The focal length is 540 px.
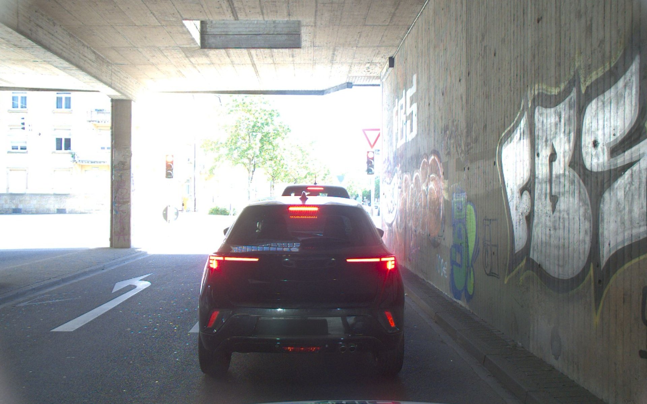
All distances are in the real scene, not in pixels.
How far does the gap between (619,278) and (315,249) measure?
2.23m

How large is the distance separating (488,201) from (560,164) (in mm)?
1918

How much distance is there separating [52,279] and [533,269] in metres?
7.97

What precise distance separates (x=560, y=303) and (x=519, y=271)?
0.92 m

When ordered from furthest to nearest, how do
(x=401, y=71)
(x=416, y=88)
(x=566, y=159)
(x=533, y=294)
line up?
(x=401, y=71) → (x=416, y=88) → (x=533, y=294) → (x=566, y=159)

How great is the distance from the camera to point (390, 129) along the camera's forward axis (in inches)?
567

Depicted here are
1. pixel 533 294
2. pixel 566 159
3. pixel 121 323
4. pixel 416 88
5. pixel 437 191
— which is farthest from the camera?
pixel 416 88

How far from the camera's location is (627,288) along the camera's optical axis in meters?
3.77

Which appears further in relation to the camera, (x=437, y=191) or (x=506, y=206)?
(x=437, y=191)

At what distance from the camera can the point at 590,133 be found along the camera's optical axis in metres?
4.27

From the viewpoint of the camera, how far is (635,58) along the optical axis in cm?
370

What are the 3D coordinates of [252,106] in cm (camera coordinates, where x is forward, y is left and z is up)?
(5452, 769, 879)

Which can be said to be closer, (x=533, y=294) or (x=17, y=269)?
(x=533, y=294)

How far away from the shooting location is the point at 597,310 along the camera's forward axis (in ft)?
13.7

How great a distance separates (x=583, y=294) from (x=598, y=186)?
0.85 metres

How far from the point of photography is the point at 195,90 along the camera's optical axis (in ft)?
56.6

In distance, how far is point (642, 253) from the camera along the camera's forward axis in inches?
143

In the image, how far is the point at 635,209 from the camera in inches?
146

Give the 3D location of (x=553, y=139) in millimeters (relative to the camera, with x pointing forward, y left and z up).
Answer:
(4940, -2038, 515)

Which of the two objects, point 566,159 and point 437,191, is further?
point 437,191

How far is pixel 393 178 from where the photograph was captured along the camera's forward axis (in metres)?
13.8

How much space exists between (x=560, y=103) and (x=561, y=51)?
1.42 feet

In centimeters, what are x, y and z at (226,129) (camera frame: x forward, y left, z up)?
(5977, 1118, 730)
